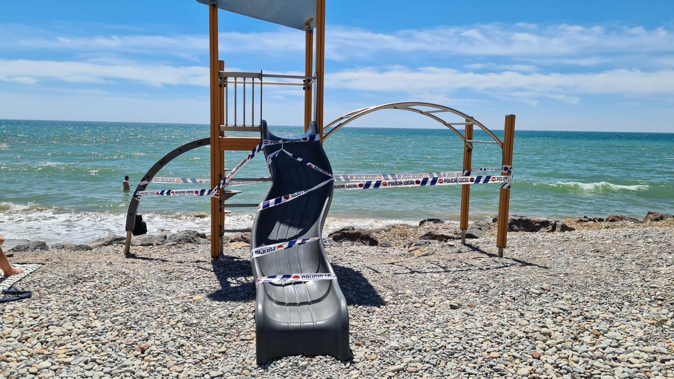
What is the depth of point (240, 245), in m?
9.242
